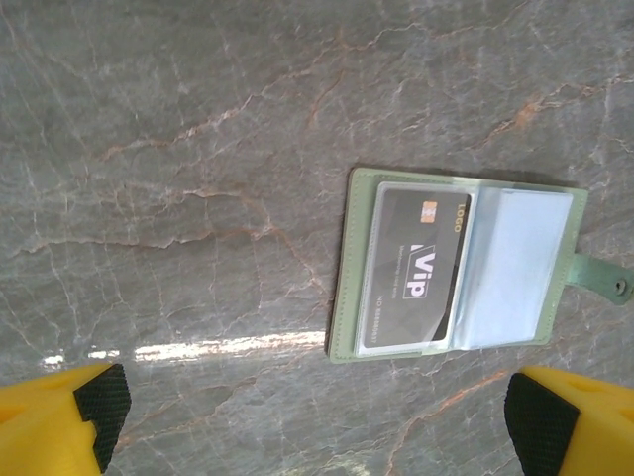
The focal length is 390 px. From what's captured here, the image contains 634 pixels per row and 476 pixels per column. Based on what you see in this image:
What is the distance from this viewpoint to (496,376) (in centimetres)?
26.1

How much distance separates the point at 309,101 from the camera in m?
0.174

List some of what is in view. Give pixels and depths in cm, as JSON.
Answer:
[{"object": "card holder", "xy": [555, 197], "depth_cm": 22.0}, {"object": "dark credit card", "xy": [414, 268], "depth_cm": 20.6}]

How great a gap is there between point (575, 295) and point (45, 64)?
1.055 ft

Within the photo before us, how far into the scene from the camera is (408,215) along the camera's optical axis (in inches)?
7.77

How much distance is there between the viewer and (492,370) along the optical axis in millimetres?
258

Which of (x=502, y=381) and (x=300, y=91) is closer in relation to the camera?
(x=300, y=91)

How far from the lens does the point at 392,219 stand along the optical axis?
7.68 inches

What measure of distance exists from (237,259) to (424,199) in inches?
3.87

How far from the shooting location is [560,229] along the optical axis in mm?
232

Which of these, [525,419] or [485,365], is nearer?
[525,419]

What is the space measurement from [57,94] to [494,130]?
0.671 feet

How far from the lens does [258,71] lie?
0.164 meters

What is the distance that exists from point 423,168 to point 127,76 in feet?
0.465

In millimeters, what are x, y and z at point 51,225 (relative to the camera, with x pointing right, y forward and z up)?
(-104, 153, 5)

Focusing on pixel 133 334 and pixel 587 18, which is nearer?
pixel 133 334

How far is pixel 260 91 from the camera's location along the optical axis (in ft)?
0.544

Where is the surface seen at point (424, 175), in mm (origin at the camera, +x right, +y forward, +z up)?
(57, 199, 33)
